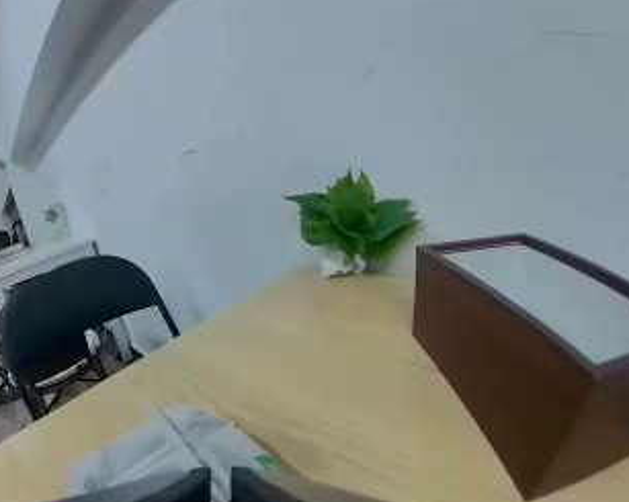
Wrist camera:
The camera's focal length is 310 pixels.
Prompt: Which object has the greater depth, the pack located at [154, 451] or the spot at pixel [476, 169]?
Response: That's the spot at pixel [476, 169].

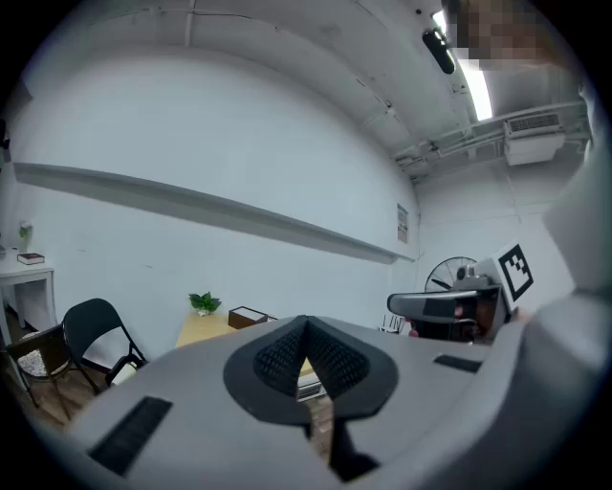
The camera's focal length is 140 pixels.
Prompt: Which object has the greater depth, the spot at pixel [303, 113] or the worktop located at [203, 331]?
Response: That's the spot at pixel [303, 113].

